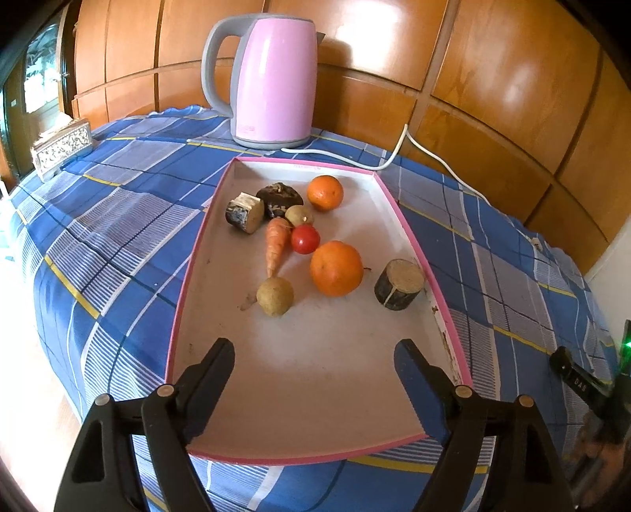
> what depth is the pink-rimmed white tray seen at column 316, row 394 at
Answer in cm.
13.9 cm
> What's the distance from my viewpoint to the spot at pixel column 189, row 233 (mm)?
208 mm
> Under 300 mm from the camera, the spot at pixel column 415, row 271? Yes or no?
Yes
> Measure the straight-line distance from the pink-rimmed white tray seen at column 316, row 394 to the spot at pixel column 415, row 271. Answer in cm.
12.2 cm
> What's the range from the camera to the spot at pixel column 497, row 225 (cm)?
35.0 cm
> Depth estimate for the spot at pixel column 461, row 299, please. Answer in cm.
22.5 cm
